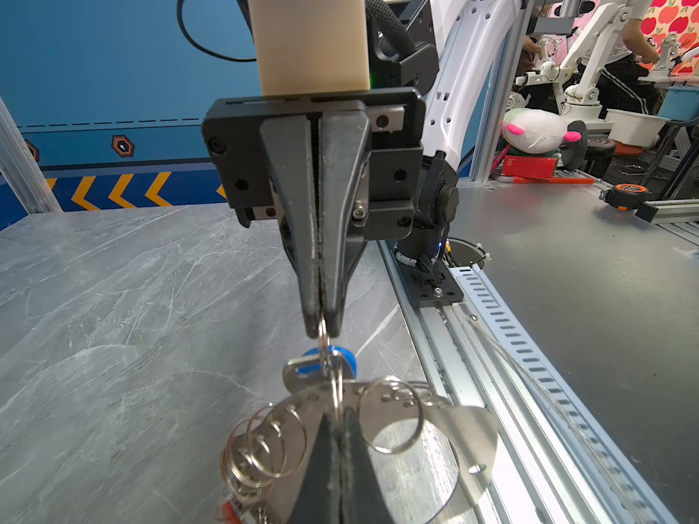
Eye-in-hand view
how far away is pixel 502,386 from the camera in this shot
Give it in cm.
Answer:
roughly 29.4 centimeters
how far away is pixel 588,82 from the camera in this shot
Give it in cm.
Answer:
roughly 99.1 centimeters
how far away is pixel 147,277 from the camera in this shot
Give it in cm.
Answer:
roughly 42.4 centimeters
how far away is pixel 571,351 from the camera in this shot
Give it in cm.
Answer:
roughly 32.7 centimeters
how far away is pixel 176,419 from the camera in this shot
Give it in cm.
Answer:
roughly 26.2 centimeters
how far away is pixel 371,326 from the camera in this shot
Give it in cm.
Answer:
roughly 35.3 centimeters
